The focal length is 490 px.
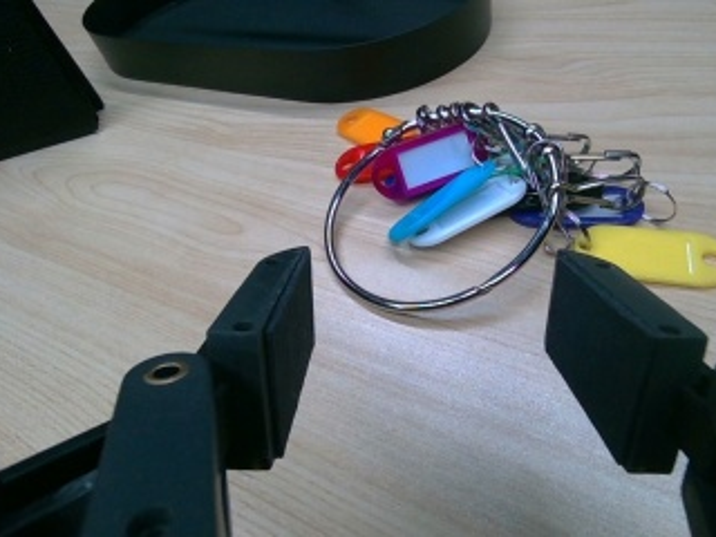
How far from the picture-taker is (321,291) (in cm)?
17.8

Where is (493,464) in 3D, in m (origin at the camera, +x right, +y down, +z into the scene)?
(0.036, 0.052, 0.126)

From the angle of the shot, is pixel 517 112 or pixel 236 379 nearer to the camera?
pixel 236 379

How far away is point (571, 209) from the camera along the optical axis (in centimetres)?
17.0

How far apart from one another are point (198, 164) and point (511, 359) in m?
0.18

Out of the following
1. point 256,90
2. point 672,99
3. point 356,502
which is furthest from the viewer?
point 256,90

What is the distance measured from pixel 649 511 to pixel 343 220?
5.51 inches

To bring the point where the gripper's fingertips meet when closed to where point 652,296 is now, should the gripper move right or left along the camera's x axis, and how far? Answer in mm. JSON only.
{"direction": "right", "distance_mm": 33}

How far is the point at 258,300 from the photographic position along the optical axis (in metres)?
0.08

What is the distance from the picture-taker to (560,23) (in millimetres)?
269

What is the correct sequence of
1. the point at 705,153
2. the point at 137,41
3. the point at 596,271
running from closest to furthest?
the point at 596,271 < the point at 705,153 < the point at 137,41

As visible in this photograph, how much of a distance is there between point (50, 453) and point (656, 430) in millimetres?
86

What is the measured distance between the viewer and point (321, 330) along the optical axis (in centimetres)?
16.7

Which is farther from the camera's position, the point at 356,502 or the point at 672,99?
the point at 672,99

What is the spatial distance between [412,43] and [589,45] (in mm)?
96

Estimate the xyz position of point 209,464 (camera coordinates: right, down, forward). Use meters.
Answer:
(-0.016, 0.021, 0.053)

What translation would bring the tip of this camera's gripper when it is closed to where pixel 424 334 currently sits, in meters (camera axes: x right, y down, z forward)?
(0.005, 0.015, 0.045)

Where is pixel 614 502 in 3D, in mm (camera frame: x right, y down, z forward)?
(62, 57, 114)

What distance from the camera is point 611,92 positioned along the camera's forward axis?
0.22 meters

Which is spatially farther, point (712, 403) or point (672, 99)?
point (672, 99)

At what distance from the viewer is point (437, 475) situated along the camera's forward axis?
5.03 inches

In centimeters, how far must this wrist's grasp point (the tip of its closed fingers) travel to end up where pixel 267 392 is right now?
5.0

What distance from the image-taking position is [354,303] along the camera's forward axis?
17.1 centimetres

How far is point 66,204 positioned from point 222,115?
92mm

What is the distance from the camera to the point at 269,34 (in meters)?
0.34

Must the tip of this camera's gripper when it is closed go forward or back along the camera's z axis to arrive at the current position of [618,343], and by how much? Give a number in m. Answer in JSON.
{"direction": "back", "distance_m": 0.037}

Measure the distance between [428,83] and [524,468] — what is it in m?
0.20
